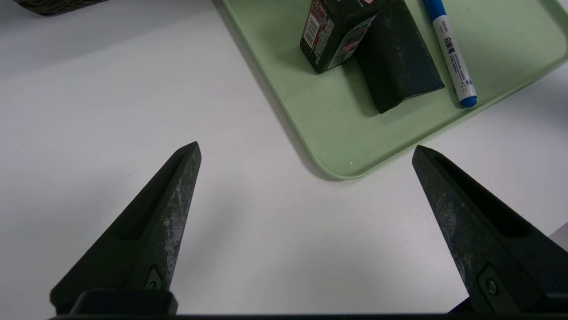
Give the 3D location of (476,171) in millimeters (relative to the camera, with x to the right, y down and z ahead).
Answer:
(201, 11, 294)

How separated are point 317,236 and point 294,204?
1.38 inches

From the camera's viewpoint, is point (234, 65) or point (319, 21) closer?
point (319, 21)

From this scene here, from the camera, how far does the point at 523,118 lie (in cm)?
31.8

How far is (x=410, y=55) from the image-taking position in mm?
266

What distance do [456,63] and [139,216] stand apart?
33.8cm

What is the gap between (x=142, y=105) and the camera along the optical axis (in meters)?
0.26

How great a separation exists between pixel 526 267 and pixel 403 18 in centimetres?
27.6

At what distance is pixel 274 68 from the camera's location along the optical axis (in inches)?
11.38

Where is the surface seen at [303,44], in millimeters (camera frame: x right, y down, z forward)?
(20, -117, 286)

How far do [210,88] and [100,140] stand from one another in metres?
0.11

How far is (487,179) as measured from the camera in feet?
0.96

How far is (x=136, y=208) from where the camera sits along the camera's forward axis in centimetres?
8.0

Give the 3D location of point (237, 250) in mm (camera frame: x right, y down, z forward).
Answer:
(-39, 76, 243)

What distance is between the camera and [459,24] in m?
0.34

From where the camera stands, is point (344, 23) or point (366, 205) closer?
point (344, 23)

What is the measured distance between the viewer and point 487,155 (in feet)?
0.98

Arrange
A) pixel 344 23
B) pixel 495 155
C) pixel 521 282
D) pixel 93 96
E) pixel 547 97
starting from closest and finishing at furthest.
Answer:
pixel 521 282
pixel 344 23
pixel 93 96
pixel 495 155
pixel 547 97

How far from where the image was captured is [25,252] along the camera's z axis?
0.725 feet

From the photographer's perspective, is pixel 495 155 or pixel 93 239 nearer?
pixel 93 239

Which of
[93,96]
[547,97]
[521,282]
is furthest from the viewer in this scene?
[547,97]

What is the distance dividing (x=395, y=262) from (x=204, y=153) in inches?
7.89

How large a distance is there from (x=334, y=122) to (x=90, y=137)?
224 mm
